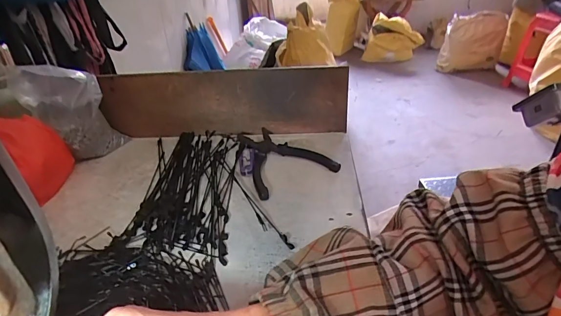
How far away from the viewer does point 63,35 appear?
0.715m

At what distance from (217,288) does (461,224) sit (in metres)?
0.227

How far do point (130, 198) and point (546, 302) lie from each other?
1.508 feet

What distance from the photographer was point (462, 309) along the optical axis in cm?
26.4

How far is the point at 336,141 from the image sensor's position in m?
0.597

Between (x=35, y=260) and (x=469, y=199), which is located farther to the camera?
(x=469, y=199)

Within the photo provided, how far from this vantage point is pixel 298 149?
558mm

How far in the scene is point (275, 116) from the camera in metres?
0.620

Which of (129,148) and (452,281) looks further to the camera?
(129,148)

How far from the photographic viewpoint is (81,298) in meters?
0.340

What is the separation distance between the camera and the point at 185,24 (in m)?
1.744

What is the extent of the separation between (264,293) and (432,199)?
0.163 meters

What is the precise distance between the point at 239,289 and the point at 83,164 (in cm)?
37.3

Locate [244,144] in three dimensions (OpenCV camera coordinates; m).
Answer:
(-0.059, -0.023, 0.592)

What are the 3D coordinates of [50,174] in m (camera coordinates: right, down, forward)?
(-0.320, 0.023, 0.507)

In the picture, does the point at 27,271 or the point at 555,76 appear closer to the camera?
the point at 27,271

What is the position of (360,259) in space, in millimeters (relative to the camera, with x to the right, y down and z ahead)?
(56, 72, 258)

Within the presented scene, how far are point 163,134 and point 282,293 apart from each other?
467mm

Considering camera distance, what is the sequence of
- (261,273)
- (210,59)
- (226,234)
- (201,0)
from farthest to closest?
(201,0), (210,59), (226,234), (261,273)

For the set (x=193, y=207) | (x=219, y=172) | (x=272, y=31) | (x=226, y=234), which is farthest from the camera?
(x=272, y=31)

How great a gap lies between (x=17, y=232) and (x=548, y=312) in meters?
0.335

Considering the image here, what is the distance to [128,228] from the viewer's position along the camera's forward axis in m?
0.439

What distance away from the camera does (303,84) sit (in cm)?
58.8
